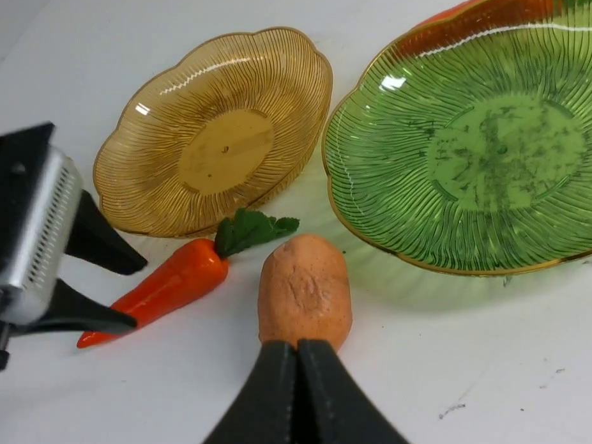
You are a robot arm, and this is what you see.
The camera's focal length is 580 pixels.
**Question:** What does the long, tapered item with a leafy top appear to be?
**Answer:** A carrot, possibly a toy one

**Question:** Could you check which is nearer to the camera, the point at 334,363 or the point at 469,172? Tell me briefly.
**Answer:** The point at 334,363.

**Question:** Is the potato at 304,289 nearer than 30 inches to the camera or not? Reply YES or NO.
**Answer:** YES.

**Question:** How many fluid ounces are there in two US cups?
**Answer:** Two US cups equal 16 US fluid ounces.

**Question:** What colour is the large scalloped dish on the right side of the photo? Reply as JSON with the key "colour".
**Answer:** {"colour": "green"}

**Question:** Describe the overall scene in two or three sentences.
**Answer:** Two shiny, ribbed dishes with scalloped edges rest on a pale surface, along with what look like vegetables. Dark gripper parts reach in from the left and bottom edges of the view.

